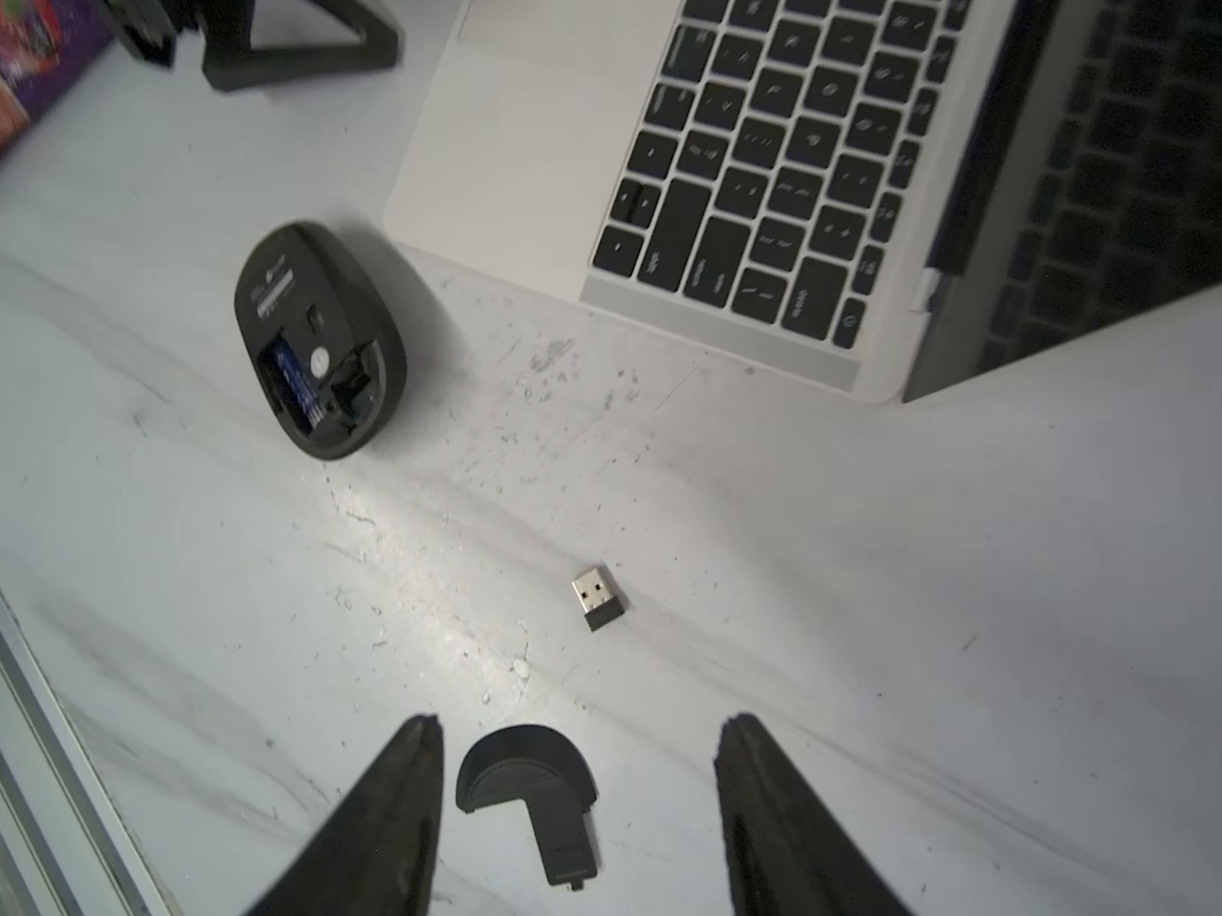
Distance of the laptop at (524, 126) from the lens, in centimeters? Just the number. 23.7
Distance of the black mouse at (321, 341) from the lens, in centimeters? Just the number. 21.4
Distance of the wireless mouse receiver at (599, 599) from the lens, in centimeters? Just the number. 20.6
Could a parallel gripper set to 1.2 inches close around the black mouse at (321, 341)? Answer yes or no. no
